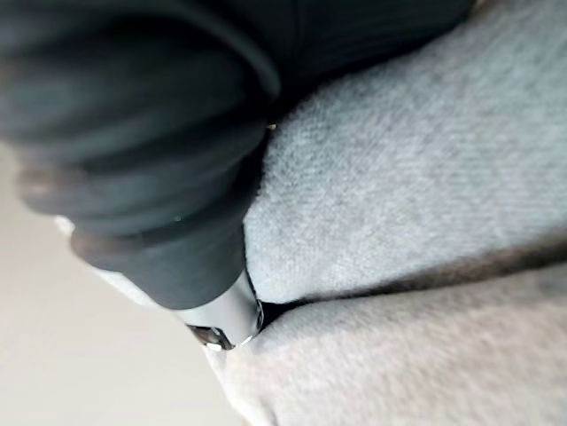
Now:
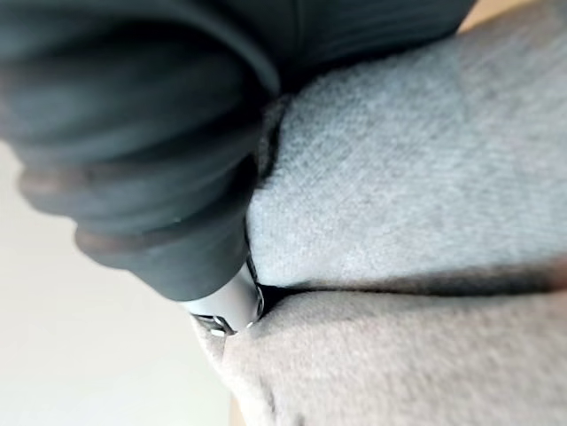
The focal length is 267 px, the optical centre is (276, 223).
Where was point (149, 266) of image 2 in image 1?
on the gripper
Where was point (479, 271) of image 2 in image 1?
moved
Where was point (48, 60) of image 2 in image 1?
on the gripper
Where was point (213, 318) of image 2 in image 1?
on the gripper
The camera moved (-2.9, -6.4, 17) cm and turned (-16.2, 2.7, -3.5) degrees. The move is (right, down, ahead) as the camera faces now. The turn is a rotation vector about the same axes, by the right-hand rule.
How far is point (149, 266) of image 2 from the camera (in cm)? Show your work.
Match in image 1: it moves with the camera, so can't triangulate
Depth by eye ≈ 6.8 cm
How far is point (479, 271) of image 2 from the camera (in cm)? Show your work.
Match in image 1: it moved, so can't triangulate
Depth by eye ≈ 7.5 cm
